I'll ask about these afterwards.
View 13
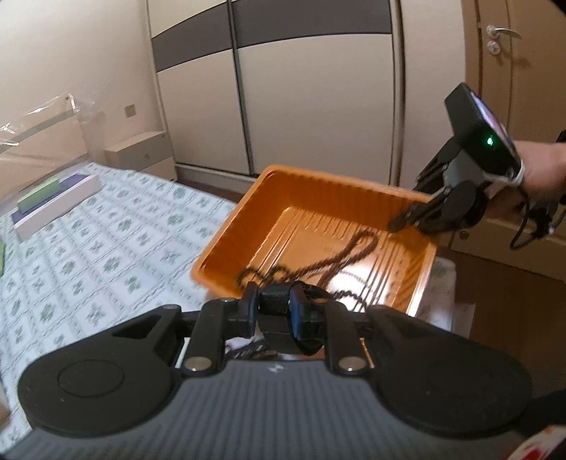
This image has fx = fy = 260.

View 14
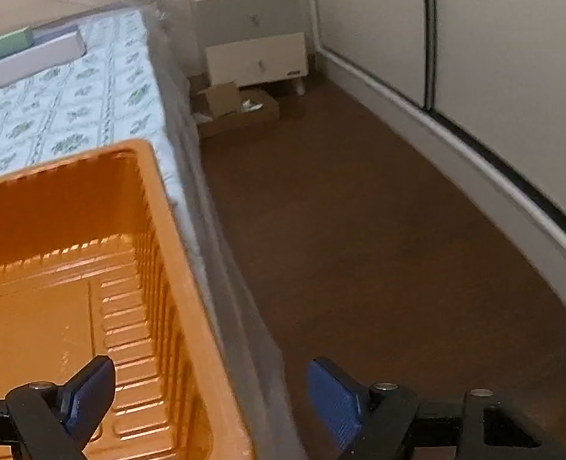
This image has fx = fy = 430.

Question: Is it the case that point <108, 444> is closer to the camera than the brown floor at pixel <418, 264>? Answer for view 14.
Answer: yep

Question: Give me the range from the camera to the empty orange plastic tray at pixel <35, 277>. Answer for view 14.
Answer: 28.2 cm

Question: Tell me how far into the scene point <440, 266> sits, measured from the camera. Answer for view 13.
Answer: 33.7 cm

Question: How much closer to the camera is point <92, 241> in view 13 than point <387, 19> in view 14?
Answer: 84.8 cm

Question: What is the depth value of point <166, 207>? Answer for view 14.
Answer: 23.0 cm

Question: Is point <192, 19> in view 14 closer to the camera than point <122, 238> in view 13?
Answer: nope

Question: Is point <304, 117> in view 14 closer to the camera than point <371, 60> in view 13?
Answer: nope

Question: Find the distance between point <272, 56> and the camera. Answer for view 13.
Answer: 115.8 cm

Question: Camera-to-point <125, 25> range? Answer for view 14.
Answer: 108.7 cm

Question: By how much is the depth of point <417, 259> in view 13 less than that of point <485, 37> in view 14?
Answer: 69.4 cm

